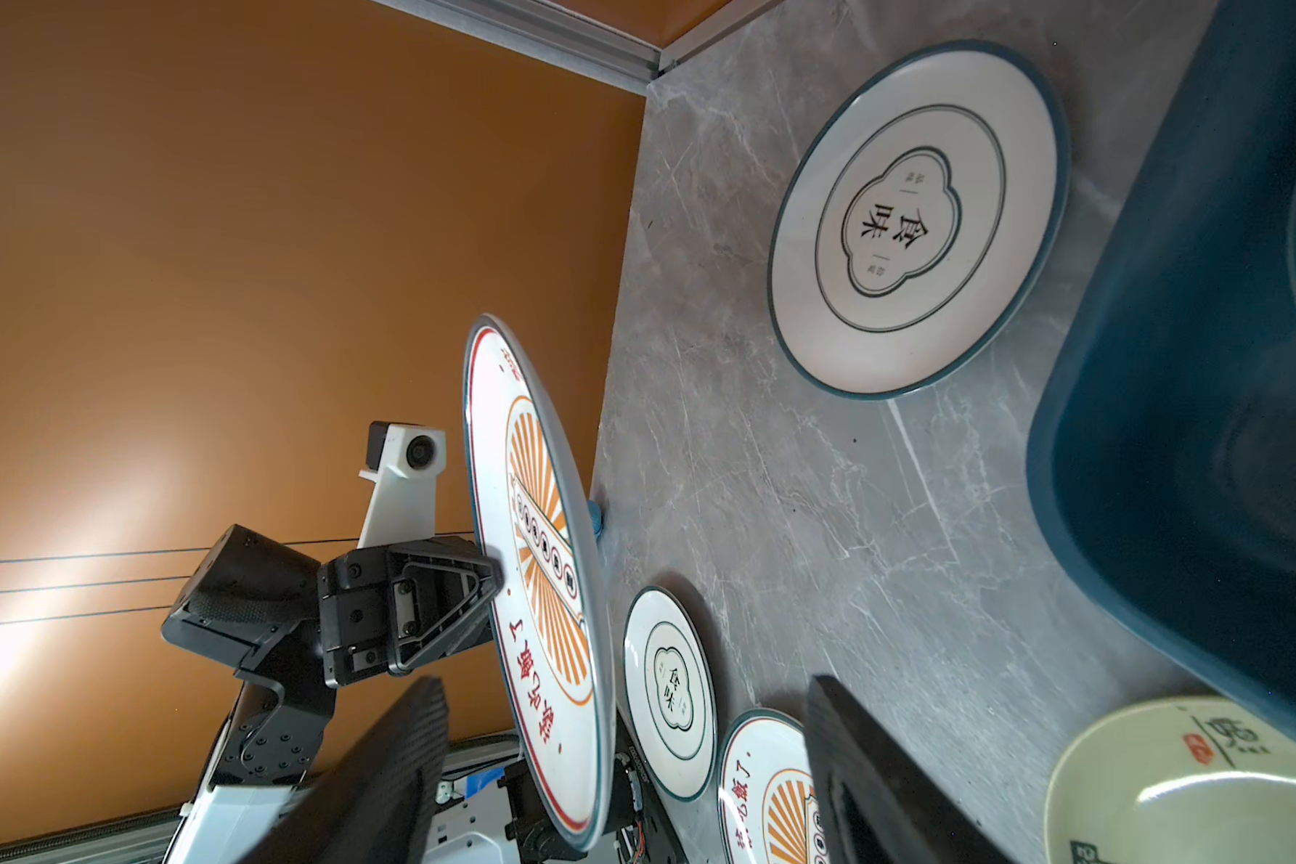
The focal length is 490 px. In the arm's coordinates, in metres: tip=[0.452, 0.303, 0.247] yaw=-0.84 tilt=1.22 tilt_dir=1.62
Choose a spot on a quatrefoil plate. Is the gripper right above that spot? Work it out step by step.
Quatrefoil plate: pixel (916, 219)
Where the gripper would land: (1151, 599)
Offset right in the picture: about -0.068 m
Offset up in the picture: about 0.186 m
Picture right, in the arm's axes = (cos(yaw), sin(yaw)) = (cos(-0.84), sin(-0.84)) = (0.667, -0.745)
Picture up, in the arm's axes = (-sin(yaw), cos(yaw)) = (0.745, 0.667)
Move = offset right * picture right + offset up * picture up = -0.068 * (0.667, -0.745) + 0.186 * (0.745, 0.667) = (0.093, 0.175) m
New position = tip + move = (0.452, 0.303) + (0.093, 0.175) = (0.545, 0.478) m
Length of the move = sqrt(0.093^2 + 0.175^2) = 0.198 m
Lined up (within 0.02 m)? 0.198 >= 0.02, so no
